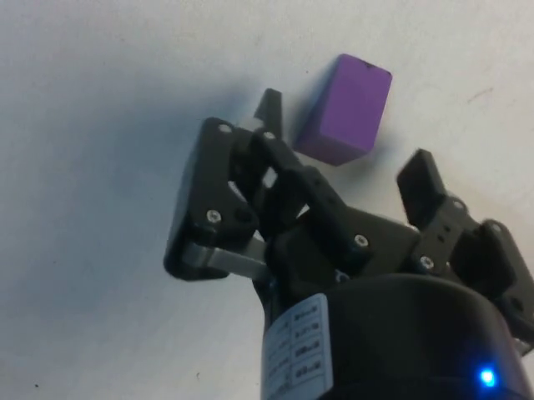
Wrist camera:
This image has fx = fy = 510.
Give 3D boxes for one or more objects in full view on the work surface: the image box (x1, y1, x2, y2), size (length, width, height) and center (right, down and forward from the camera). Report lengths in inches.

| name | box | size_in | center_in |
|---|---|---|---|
| purple block | [294, 54, 392, 166] | [2.1, 1.2, 1.2] | [1.5, -1.6, 10.0] |

